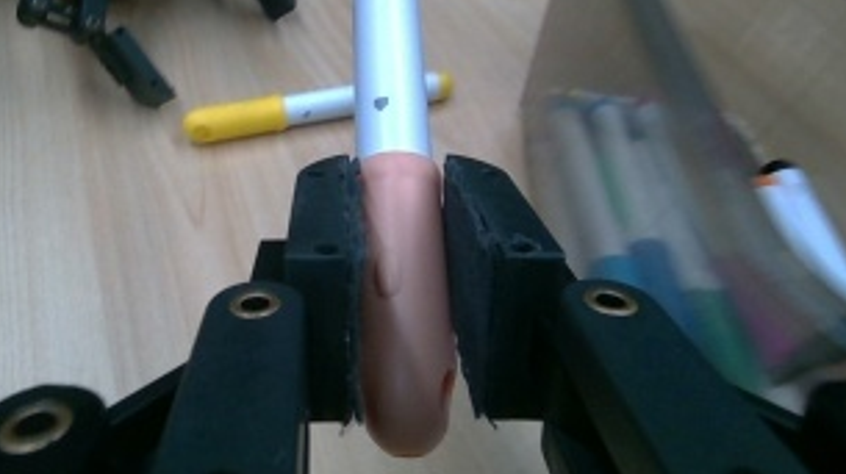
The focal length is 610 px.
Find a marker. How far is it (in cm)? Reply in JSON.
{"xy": [409, 342], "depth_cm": 8.8}
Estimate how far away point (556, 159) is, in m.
0.261
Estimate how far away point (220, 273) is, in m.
0.240
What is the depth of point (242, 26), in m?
0.343
